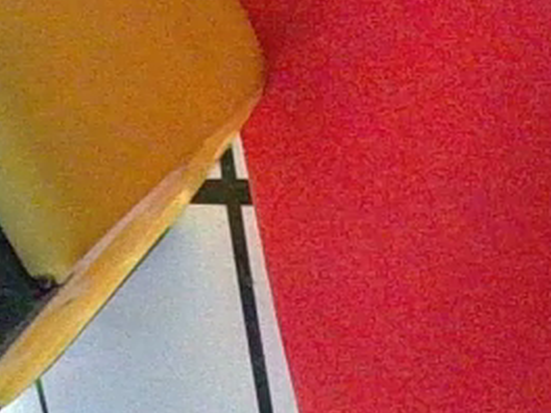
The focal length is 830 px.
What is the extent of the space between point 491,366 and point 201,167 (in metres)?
0.04

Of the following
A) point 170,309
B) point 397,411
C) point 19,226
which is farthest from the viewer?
point 170,309

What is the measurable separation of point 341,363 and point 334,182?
0.084 ft

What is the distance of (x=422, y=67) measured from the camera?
0.299 feet

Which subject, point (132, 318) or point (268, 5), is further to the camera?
point (132, 318)

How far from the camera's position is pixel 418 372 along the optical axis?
101 millimetres

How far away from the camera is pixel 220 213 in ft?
0.43

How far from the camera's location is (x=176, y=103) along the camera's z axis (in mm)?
89

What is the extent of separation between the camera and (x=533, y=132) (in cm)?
8.2

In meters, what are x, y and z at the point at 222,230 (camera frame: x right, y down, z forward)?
(-0.008, 0.004, 0.132)

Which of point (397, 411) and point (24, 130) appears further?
point (397, 411)

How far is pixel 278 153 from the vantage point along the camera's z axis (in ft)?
0.37

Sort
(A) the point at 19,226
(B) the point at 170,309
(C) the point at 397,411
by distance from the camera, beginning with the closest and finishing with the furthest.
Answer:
(A) the point at 19,226 < (C) the point at 397,411 < (B) the point at 170,309

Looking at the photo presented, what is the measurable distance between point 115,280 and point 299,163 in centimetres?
3.4

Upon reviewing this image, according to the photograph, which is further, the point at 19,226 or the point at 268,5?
the point at 268,5

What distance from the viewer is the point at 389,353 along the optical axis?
10.5cm

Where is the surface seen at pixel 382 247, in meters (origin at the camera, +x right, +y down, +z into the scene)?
(0.013, 0.005, 0.102)

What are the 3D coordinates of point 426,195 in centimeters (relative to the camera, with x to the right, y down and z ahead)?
(1.7, -0.1, 9.4)

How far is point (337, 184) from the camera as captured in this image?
0.11m

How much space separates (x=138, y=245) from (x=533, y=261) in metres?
0.05

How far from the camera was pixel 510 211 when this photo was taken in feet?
0.28
